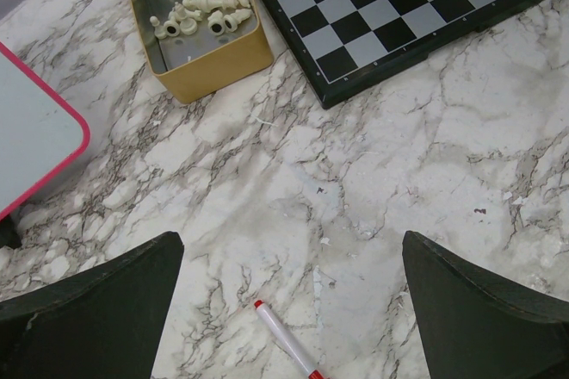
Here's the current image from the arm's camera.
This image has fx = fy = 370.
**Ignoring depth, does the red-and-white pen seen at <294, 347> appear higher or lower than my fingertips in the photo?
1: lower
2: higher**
1

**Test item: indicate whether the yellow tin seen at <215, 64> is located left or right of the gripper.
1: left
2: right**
1

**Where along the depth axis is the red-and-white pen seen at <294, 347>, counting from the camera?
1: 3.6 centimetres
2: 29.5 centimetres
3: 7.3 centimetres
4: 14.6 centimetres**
2

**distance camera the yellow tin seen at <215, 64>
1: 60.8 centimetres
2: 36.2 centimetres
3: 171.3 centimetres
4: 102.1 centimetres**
2

